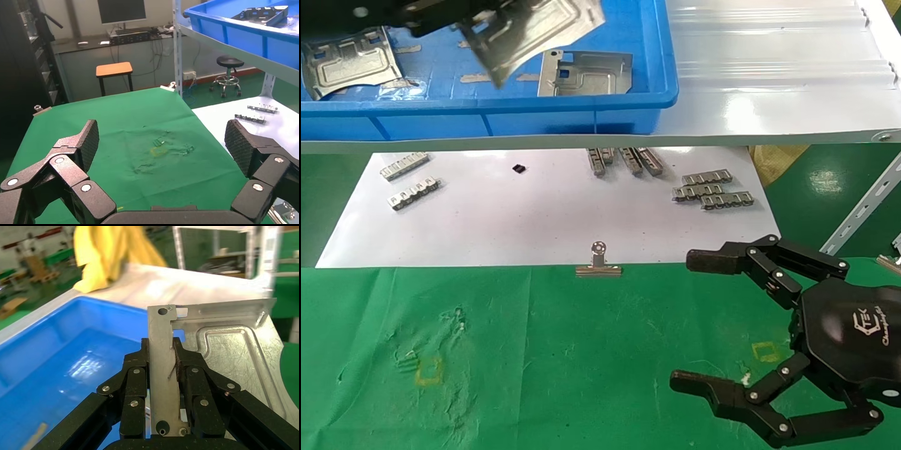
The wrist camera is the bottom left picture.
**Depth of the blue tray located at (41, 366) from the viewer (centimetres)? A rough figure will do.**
37

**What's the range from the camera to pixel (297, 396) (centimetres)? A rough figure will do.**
55

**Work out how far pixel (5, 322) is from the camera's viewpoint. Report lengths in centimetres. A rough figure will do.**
155

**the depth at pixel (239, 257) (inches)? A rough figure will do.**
67

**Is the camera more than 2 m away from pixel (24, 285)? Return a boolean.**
True

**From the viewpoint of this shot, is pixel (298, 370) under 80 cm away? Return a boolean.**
True

